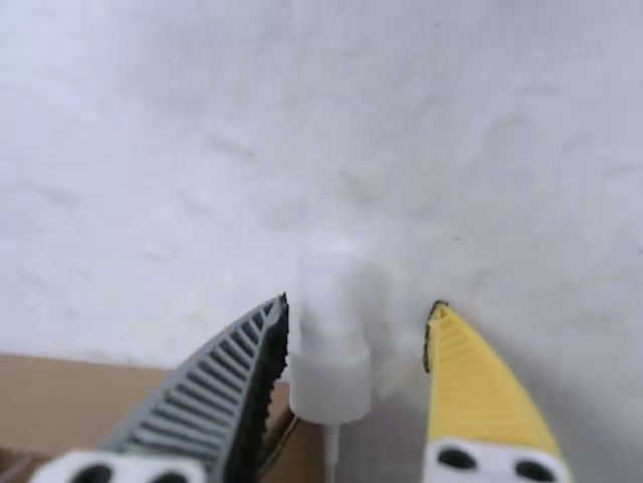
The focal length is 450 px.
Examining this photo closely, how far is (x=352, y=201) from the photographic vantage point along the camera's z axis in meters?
0.140

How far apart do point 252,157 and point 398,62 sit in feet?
0.175

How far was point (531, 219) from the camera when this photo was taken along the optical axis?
0.412 ft

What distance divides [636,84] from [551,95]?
19mm

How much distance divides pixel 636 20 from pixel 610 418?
10.5cm

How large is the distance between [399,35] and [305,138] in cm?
3.9

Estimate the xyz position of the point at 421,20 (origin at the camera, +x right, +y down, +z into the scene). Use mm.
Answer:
(27, -61, 125)

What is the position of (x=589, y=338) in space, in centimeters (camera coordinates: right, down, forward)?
(7.4, 2.7, 12.6)

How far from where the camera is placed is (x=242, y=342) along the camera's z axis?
112 millimetres

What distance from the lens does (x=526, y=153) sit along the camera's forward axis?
0.404 ft

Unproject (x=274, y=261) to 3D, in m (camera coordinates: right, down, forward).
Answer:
(-0.016, 0.006, 0.152)

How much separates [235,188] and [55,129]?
7.8 centimetres

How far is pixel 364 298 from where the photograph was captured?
0.473ft

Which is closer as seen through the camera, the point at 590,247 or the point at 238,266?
the point at 590,247

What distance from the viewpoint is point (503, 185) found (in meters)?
0.126

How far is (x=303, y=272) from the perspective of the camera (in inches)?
5.82

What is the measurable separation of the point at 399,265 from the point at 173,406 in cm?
7.7

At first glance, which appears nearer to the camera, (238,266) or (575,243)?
(575,243)

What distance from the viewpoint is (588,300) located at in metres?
0.124

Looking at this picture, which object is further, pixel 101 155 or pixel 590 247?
pixel 101 155

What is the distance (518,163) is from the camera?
0.407 feet
